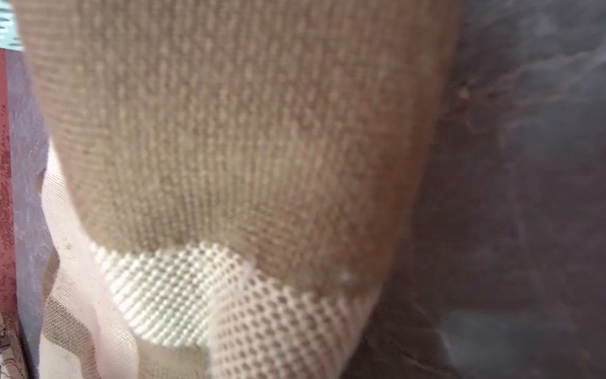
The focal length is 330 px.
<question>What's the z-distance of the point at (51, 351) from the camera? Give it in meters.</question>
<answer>0.23 m</answer>
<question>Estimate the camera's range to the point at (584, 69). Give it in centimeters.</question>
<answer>7 cm</answer>
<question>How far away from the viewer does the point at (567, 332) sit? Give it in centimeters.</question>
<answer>7 cm</answer>
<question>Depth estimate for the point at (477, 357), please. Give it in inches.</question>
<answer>3 in</answer>
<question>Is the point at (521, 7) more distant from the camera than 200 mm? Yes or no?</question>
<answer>no</answer>
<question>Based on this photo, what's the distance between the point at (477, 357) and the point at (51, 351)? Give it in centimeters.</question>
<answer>29 cm</answer>
